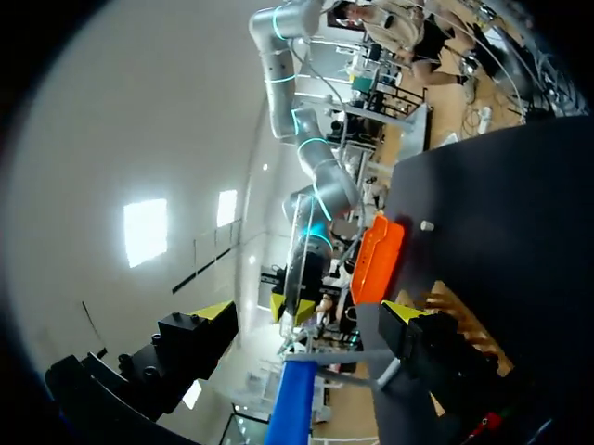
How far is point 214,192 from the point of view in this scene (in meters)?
2.740

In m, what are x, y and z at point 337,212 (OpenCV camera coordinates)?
(0.073, -0.046, 0.466)

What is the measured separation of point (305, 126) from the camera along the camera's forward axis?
0.572 meters

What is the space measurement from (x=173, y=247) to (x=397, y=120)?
3163 millimetres

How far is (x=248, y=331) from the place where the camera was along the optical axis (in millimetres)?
5483

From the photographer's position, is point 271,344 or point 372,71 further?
point 271,344

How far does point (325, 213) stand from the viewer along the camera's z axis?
0.464 meters

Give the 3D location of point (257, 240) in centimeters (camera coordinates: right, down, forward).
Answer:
(-132.2, 22.5, 518.9)

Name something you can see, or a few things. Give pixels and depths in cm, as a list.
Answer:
- white stopper (426,225): 38.3 cm

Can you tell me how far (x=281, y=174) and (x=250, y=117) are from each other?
2.261 meters

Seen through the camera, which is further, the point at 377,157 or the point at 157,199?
the point at 377,157

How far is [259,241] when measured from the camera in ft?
17.563

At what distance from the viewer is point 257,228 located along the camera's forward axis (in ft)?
16.449

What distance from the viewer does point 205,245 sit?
276.9cm

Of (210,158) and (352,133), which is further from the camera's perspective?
(352,133)

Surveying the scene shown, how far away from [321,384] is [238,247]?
3257 mm

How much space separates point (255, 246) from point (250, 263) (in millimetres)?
507

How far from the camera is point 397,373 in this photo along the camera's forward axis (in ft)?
1.129
